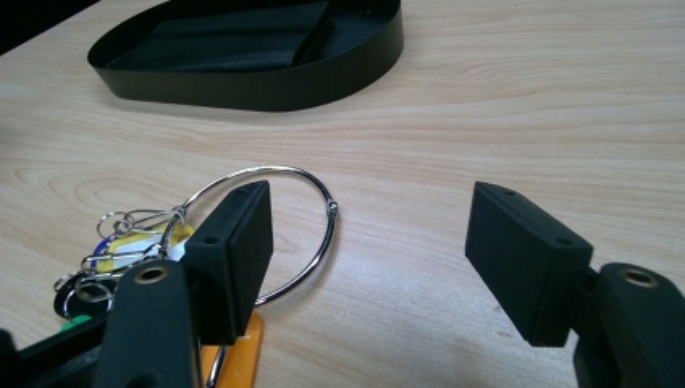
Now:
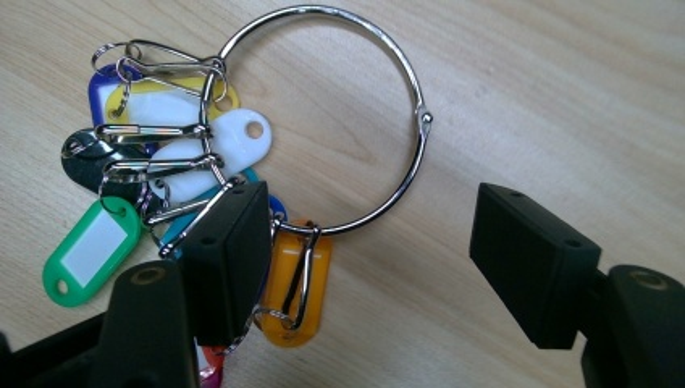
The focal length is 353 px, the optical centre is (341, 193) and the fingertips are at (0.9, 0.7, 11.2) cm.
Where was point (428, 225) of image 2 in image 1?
[353, 289]
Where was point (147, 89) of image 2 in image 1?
[132, 239]
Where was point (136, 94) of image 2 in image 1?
[124, 244]
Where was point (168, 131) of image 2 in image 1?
[133, 254]
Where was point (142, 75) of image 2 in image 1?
[130, 230]
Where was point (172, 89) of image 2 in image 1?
[150, 237]
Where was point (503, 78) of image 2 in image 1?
[394, 171]
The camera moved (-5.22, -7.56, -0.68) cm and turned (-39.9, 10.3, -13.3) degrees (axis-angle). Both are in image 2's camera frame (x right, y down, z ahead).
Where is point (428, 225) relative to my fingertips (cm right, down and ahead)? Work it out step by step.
In image 1: (353, 289)
Lens distortion: small
With the camera's turn undone = (353, 289) rotated by (39.9, -10.3, 13.3) degrees = (293, 24)
Shift in y = 24 − 225 = -201 px
Pixels from centre = 24 − 193 = -169 px
Depth = (focal length × move down − pixels from centre × move ahead) / shift = (353 × (-7.56) − (-169) × (-0.68)) / (-201) = (-2668.68 − 114.92) / (-201) = -2783.6 / (-201) = 13.8 cm
Right of the camera = (x − centre x) × depth / focal length = (428 − 341) × 13.8 / 353 = 3.4 cm
Down from the camera = (y − centre y) × depth / focal length = (225 − 193) × 13.8 / 353 = 1.3 cm
Offset = (right, down, depth) − fingertips = (3.4, 1.3, 13.8) − (0.9, 0.7, 11.2) = (2.5, 0.6, 2.6) cm
If I closed now, would that point be between the fingertips? no
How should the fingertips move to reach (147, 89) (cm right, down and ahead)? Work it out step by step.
In image 1: (132, 239)
Lens distortion: small
With the camera's turn undone = (132, 239) rotated by (39.9, -10.3, 13.3) degrees = (-11, -136)
Shift in y = -136 − 89 = -225 px
Pixels from centre = -136 − 193 = -329 px
Depth = (focal length × move down − pixels from centre × move ahead) / shift = (353 × (-7.56) − (-329) × (-0.68)) / (-225) = (-2668.68 − 223.72) / (-225) = -2892.4 / (-225) = 12.9 cm
Right of the camera = (x − centre x) × depth / focal length = (147 − 341) × 12.9 / 353 = -7.1 cm
Down from the camera = (y − centre y) × depth / focal length = (89 − 193) × 12.9 / 353 = -3.8 cm
Offset = (right, down, depth) − fingertips = (-7.1, -3.8, 12.9) − (0.9, 0.7, 11.2) = (-8.0, -4.5, 1.7) cm
If I closed now, would that point be between the fingertips? no
